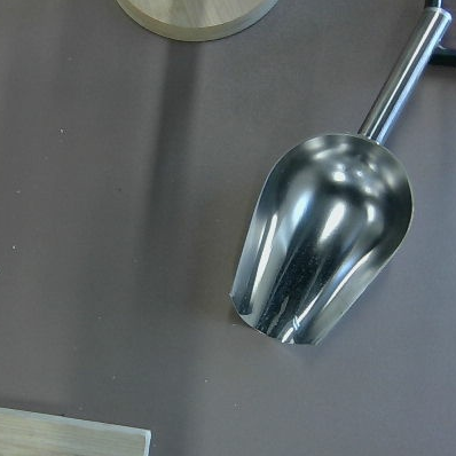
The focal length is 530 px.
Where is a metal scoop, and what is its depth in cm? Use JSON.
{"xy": [330, 221], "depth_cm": 36.3}
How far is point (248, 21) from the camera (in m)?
0.40
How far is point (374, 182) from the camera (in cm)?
35.3
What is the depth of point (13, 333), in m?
0.40
